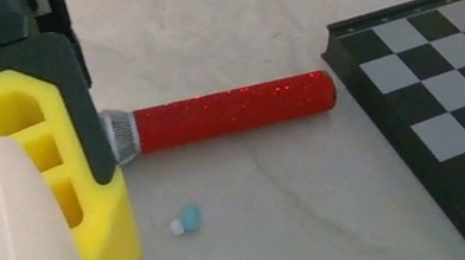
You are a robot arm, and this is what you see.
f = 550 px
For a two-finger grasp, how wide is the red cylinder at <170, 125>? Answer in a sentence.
A gripper closing on the red cylinder at <170, 125> needs an opening of about 3.6 cm.
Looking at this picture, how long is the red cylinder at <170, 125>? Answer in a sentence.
In real life, the red cylinder at <170, 125> is about 18.2 cm long.
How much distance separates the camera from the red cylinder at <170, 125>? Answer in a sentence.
The range from the camera to the red cylinder at <170, 125> is 47.2 cm.
